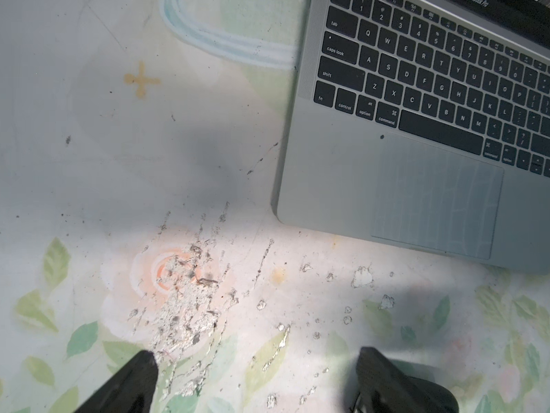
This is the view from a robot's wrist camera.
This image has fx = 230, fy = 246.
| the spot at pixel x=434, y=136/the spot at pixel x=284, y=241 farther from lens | the spot at pixel x=434, y=136 |
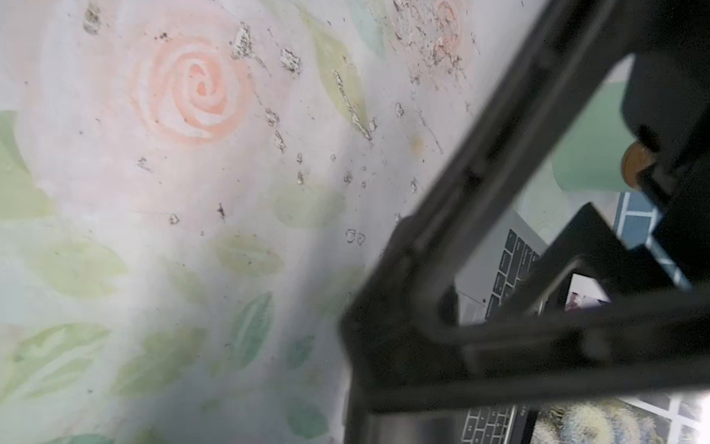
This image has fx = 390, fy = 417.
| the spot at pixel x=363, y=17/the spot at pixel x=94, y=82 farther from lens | the spot at pixel x=363, y=17 |
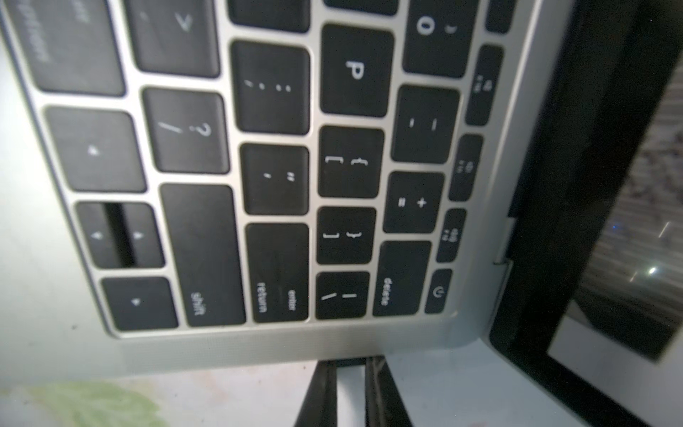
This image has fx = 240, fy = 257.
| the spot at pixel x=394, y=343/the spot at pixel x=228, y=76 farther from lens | the spot at pixel x=394, y=343 |
